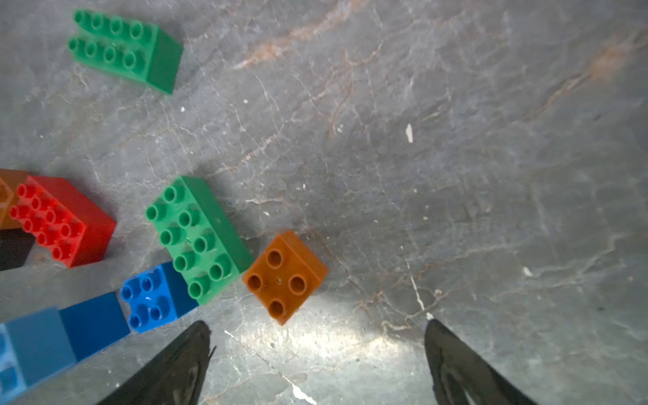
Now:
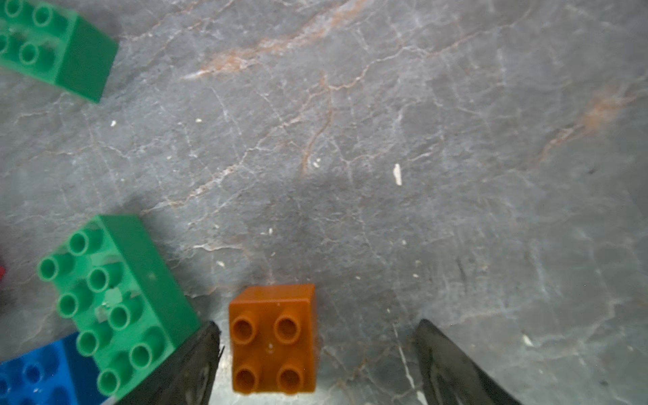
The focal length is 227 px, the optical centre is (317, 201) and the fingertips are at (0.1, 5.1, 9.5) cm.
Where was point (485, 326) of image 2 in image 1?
[487, 259]
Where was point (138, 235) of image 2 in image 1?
[206, 192]
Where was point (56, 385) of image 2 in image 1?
[160, 295]
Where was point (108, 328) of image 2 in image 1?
[192, 254]
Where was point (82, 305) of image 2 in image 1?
[174, 238]
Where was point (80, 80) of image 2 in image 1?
[160, 77]
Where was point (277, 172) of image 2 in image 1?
[308, 139]
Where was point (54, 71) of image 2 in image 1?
[144, 72]
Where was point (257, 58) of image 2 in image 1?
[289, 45]
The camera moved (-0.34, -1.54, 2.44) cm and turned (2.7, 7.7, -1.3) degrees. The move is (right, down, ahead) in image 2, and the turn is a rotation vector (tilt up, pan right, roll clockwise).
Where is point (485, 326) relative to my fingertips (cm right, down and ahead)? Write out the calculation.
In image 1: (487, 259)
Lens distortion: small
With the camera's turn undone = (487, 259) rotated by (-2.7, -7.7, 1.3) degrees = (444, 268)
Parallax in y = 268 - 326 = -58 px
Pixels from centre = 268 - 201 = 67 px
Depth = (focal length × move down - pixels from centre × move ahead) / parallax = (227 × (-1.54) - 67 × 2.44) / (-58) = (-349.58 - 163.48) / (-58) = -513.06 / (-58) = 8.8 cm
Right of the camera ≈ 6.6 cm
Down from the camera ≈ 4.5 cm
Offset = (right, down, depth) - fingertips = (6.6, 4.5, 8.8) - (0.1, 5.1, 9.5) = (6.5, -0.6, -0.7) cm
Between the fingers? no
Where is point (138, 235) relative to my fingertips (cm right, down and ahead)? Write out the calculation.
In image 1: (206, 192)
Lens distortion: small, but non-square pixels can throw off triangulation
Depth by eye ≈ 10.6 cm
Right of the camera = (x - centre x) × depth / focal length = (138 - 317) × 10.6 / 227 = -8.4 cm
Down from the camera = (y - centre y) × depth / focal length = (235 - 201) × 10.6 / 227 = 1.6 cm
Offset = (right, down, depth) - fingertips = (-8.4, 1.6, 10.6) - (0.1, 5.1, 9.5) = (-8.5, -3.5, 1.1) cm
Between the fingers? no
